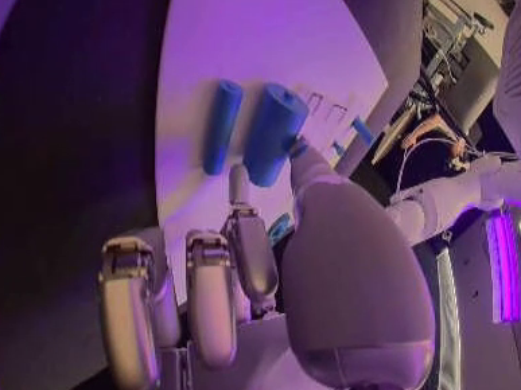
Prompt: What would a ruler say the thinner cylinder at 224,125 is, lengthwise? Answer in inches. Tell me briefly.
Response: around 1.9 inches

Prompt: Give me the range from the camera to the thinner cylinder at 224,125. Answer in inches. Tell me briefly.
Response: Maybe 3.7 inches.

